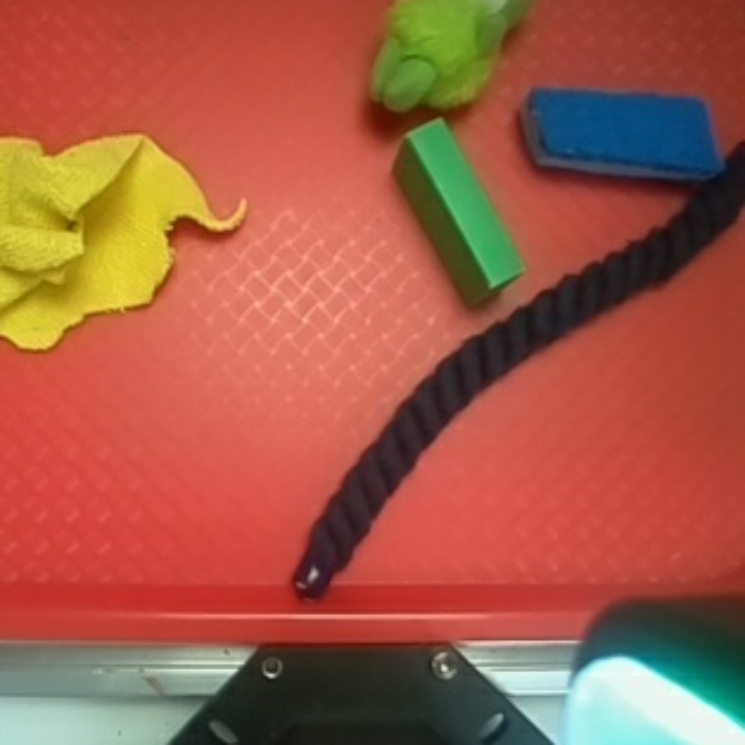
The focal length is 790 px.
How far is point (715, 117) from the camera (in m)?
0.296
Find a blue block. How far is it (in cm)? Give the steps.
Position in the image: (591, 131)
Edges: (524, 127), (713, 140)
Size in the image = √((713 − 524)² + (140 − 127)²) = 189 px
Actual size ≈ 6.9 cm
Distance = focal length × actual size ÷ size in the image = 790 × 6.9 ÷ 189 = 28.8 cm
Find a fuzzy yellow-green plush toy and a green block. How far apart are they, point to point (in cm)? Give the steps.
Fuzzy yellow-green plush toy: at (449, 27), depth ≈ 26.1 cm
Green block: at (433, 169), depth ≈ 26.2 cm
Offset across the image ≈ 5.0 cm
Depth offset = 26.2 − 26.1 = 0.1 cm
Straight-line distance = √(offset across the image² + depth offset²) = √(5.0² + 0.1²) = 5.0 cm
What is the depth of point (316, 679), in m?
0.268
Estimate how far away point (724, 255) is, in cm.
29.2
